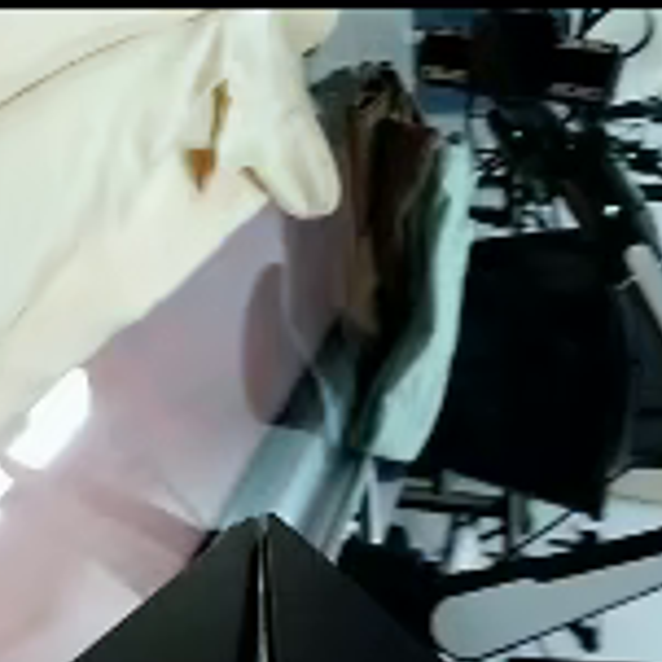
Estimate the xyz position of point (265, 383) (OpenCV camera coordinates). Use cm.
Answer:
(-4.7, 3.7, 74.7)

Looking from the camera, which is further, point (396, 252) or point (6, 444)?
point (396, 252)

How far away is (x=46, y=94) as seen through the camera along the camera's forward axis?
1.310 feet

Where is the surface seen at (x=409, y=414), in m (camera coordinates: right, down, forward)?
(0.078, 0.083, 1.055)

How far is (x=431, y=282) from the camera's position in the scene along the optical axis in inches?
39.02

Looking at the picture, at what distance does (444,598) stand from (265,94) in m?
0.438

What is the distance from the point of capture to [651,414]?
1.830 metres

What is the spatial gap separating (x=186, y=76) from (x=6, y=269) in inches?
6.44

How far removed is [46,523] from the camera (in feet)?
1.428

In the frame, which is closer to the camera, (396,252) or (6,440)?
(6,440)

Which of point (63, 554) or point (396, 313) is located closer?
point (63, 554)

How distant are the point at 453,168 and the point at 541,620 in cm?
41.1

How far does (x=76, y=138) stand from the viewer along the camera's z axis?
0.415m

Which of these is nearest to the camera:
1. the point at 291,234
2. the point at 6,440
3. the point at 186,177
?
the point at 6,440

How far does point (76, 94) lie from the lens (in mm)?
417

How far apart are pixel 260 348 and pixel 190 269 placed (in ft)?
0.572

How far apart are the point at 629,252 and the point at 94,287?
592 mm

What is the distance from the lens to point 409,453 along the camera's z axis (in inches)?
42.92

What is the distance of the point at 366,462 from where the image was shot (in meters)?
1.029

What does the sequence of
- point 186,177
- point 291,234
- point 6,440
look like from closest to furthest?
point 6,440 → point 186,177 → point 291,234

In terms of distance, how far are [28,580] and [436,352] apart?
65.7cm

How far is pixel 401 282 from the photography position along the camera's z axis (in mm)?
1004

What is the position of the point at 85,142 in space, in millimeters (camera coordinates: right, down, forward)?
(-98, -76, 422)
